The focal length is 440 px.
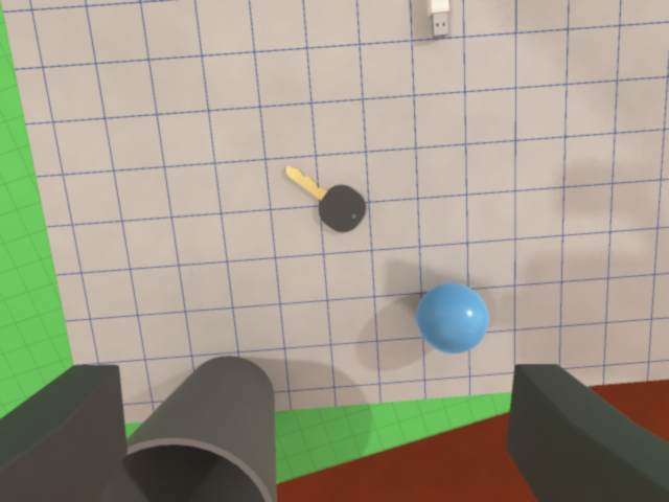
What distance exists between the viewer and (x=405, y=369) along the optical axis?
0.986ft

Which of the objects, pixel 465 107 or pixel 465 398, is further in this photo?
pixel 465 398

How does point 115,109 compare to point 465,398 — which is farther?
point 465,398

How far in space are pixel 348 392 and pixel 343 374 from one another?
14 millimetres

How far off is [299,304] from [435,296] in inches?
3.45

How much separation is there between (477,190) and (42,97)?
0.269m

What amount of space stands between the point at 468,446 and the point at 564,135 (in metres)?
0.641

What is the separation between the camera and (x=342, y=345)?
296 mm

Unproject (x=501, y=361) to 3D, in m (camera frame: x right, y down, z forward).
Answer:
(0.114, 0.075, 0.301)

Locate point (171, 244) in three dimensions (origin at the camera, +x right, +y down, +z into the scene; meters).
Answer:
(-0.103, -0.004, 0.280)

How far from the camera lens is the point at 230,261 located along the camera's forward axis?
283mm

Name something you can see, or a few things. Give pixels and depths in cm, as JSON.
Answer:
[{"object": "key", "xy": [333, 203], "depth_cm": 27.5}, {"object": "plug", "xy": [438, 17], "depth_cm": 25.1}, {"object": "cup", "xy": [210, 420], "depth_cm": 20.4}, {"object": "ball", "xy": [452, 318], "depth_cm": 25.1}]

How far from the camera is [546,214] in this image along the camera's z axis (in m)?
0.283

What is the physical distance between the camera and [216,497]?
25.6 centimetres

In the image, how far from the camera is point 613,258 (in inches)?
11.40

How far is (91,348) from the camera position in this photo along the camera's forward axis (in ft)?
0.958

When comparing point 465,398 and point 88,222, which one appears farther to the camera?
point 465,398

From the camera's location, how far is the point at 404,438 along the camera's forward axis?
311 mm
